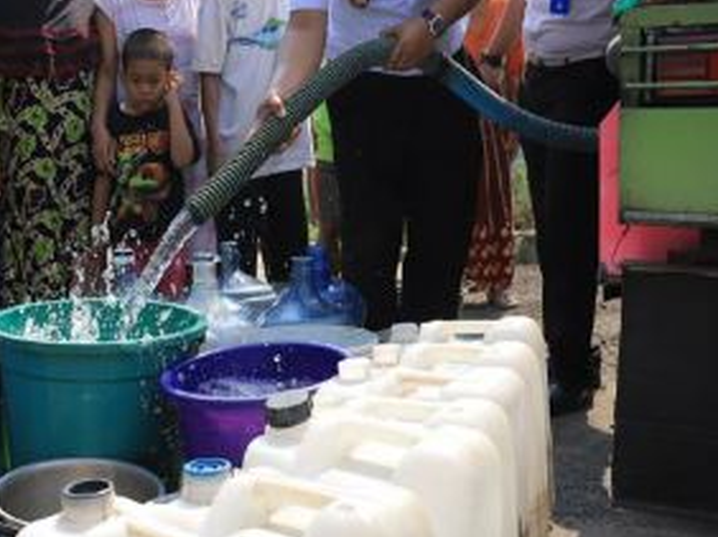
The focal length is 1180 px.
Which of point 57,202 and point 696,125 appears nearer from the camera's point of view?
point 696,125

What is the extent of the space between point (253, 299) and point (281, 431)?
2.03m

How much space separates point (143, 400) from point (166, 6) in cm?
244

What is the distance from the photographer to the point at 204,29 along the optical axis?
5.04 metres

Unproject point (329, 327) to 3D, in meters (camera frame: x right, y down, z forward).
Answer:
(-0.09, 0.18, 3.69)

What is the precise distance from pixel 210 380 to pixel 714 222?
4.34 ft

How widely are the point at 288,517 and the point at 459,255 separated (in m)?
2.57

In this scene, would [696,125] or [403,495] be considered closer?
[403,495]

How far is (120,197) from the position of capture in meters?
4.79

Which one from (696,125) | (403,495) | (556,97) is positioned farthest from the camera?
(556,97)

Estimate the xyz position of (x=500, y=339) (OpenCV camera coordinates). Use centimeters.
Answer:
(33, 17, 285)

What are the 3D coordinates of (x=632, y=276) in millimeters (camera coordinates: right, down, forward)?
(728, 23, 3306)

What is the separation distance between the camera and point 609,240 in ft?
12.0

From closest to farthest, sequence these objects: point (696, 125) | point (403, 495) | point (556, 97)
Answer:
point (403, 495), point (696, 125), point (556, 97)

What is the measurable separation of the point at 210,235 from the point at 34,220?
0.74m

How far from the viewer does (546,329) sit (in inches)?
176

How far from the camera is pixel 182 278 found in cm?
476

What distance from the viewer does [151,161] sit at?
482cm

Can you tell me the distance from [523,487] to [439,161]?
1845 millimetres

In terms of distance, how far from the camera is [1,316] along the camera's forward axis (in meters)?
3.28

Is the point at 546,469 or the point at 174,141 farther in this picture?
the point at 174,141

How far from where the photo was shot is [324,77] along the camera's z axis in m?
3.87

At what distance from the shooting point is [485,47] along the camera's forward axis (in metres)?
6.71
